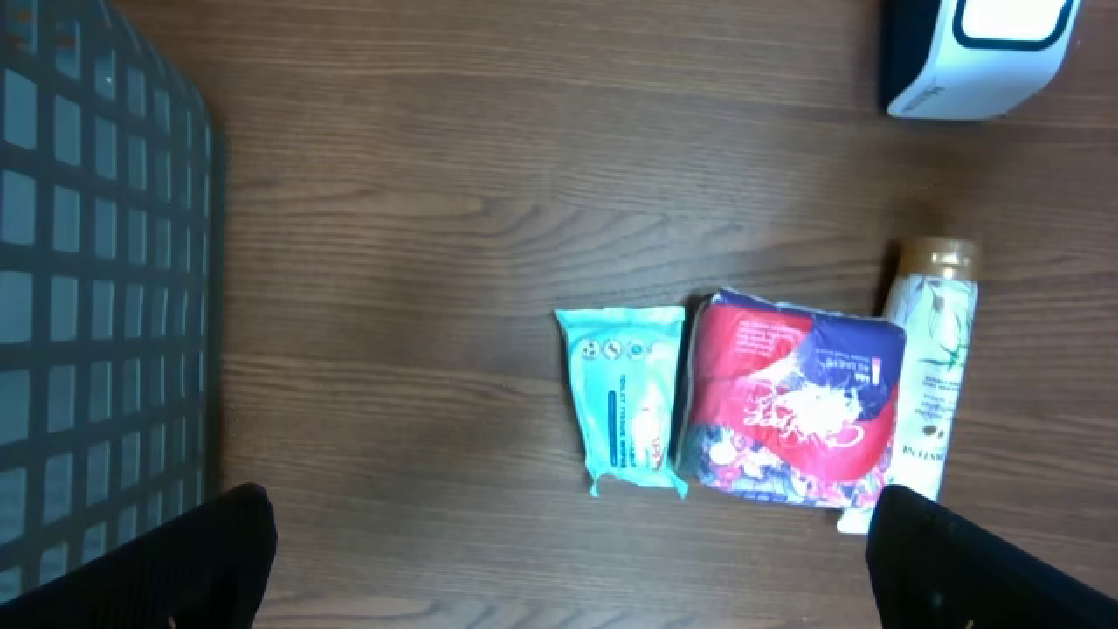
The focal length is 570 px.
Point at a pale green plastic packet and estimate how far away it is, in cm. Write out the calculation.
Pixel: (622, 339)
Edge pixels: (620, 307), (623, 478)
Apparent size = √((623 − 620)² + (478 − 307)²) = 171 px
Real size ≈ 11.5 cm
Depth = focal length × real size ÷ apparent size = 570 × 11.5 ÷ 171 = 38.3 cm
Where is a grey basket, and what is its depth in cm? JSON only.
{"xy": [110, 147], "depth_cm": 25.4}
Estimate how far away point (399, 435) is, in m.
0.40
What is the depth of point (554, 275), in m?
0.40
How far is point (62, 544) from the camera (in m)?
0.23
